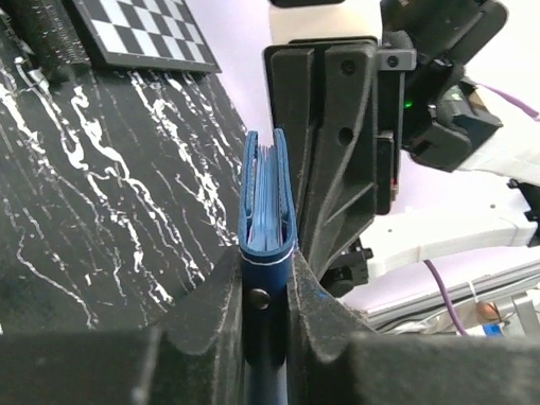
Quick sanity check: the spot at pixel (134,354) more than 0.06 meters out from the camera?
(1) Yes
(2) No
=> 2
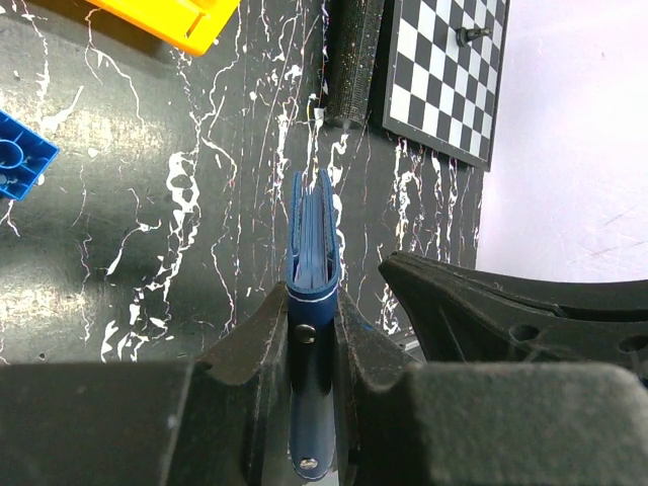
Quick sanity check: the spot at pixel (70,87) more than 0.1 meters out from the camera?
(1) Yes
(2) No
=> 1
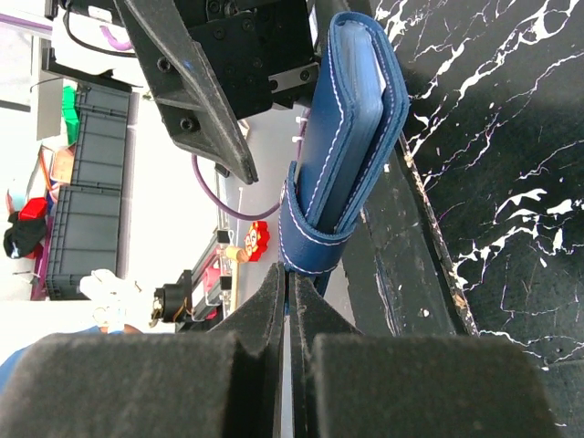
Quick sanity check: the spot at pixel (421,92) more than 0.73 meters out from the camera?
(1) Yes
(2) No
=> 2
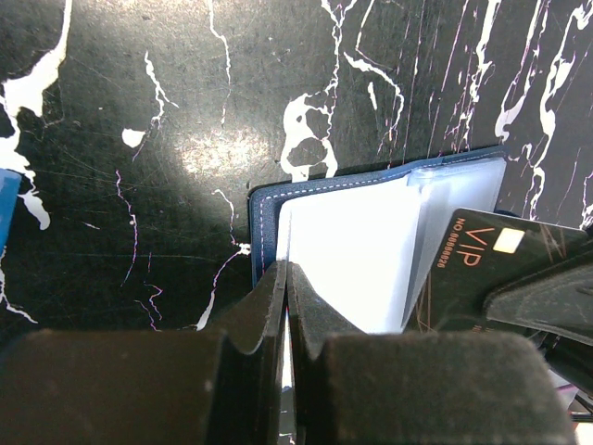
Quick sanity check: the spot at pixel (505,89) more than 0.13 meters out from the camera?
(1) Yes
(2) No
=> 1
